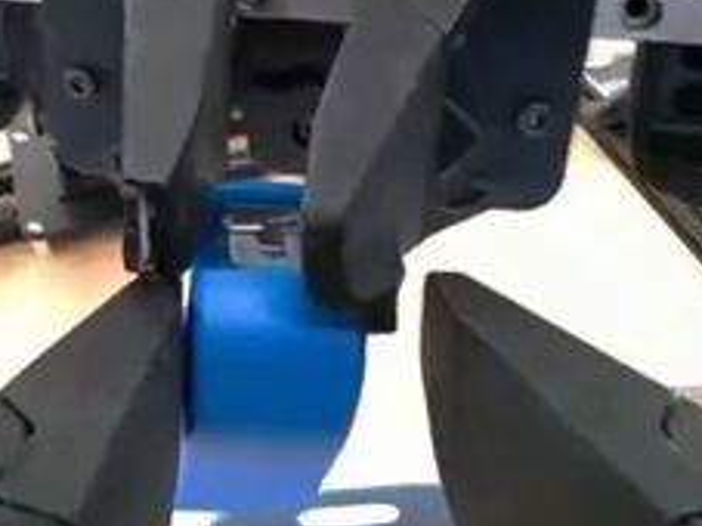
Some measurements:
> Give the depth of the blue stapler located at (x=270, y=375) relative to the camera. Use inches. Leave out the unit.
4.2
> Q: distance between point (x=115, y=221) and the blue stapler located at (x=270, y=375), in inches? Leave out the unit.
25.5
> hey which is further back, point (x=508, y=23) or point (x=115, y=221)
point (x=115, y=221)
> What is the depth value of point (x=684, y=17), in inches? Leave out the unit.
6.3
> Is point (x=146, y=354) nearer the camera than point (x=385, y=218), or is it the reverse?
point (x=146, y=354)
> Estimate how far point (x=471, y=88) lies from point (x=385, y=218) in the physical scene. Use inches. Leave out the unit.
2.2
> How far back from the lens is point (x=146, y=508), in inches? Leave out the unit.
3.3
